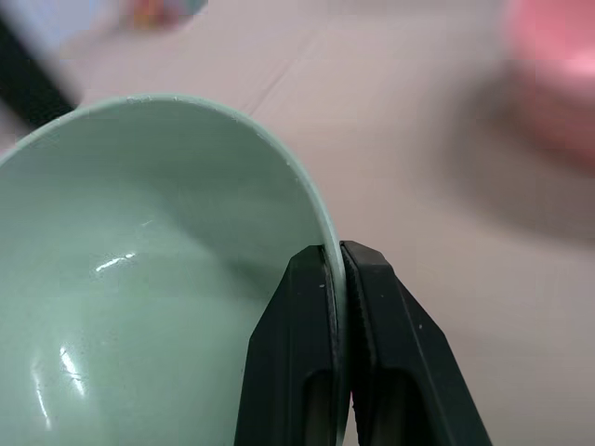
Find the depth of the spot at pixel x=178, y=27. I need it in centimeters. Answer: 41.9cm from the camera.
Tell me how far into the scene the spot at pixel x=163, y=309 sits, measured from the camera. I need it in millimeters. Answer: It's roughly 129mm from the lens.
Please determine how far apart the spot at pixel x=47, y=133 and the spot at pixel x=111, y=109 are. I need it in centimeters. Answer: 2.2cm or so.
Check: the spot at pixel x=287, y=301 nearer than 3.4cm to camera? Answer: no
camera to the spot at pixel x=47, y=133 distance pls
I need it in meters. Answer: I'd say 0.110m.
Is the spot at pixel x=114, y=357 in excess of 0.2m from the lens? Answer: no
